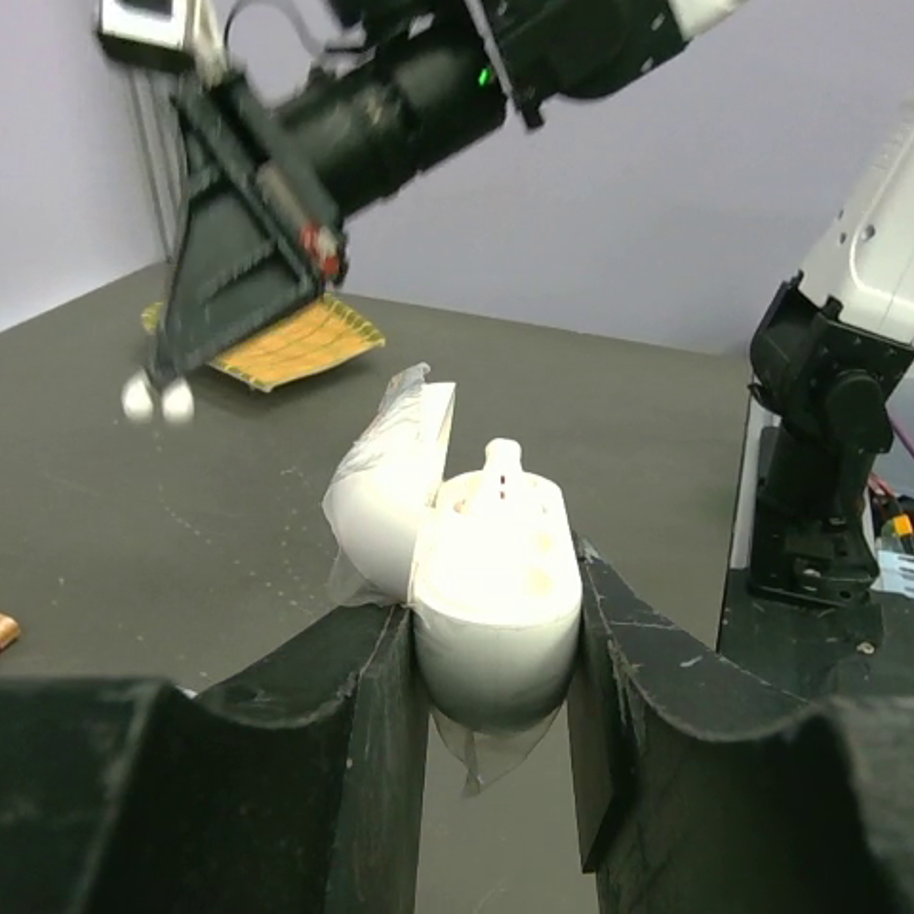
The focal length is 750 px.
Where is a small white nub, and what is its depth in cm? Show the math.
Pixel: (134, 398)
Edges: (131, 376), (141, 422)
Size in pixels = √((141 − 131)² + (422 − 376)²) = 47 px
Physical size ≈ 2.1 cm
Distance = focal length × physical size / size in pixels = 750 × 2.1 / 47 = 33.5 cm
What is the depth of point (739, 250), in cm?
73.8
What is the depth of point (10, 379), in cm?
64.5
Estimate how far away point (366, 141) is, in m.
0.324
